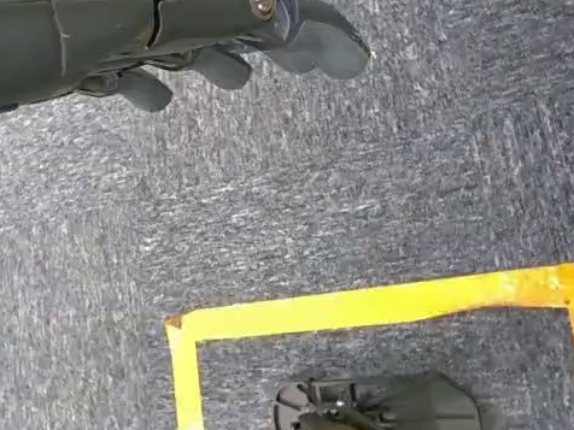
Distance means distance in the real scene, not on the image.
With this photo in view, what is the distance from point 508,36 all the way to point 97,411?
0.75 metres

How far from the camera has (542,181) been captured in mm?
562

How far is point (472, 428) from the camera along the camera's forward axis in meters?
0.56

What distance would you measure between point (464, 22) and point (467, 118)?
0.369 ft

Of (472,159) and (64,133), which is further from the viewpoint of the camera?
(64,133)

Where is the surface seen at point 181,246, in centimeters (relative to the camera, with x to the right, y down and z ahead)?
(-15.2, 4.4, 72.9)

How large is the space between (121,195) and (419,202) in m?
0.44

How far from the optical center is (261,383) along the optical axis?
26.15 inches

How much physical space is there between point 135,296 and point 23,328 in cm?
25.7

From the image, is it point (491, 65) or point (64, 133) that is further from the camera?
point (64, 133)

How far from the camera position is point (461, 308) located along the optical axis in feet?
1.91

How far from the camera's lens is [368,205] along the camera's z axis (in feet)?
2.06

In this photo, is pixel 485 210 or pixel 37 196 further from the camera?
pixel 37 196

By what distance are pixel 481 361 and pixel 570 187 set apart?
19.9 centimetres

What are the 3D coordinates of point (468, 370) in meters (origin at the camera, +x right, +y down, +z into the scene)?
(0.188, 0.163, 0.573)

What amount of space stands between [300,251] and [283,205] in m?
0.06

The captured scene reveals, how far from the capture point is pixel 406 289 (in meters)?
0.60

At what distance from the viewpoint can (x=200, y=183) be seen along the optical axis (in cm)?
72.3

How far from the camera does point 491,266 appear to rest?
57.4 centimetres

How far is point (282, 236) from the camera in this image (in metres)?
0.67

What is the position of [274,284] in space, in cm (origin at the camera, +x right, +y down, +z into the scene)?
(-1.8, 8.9, 66.6)
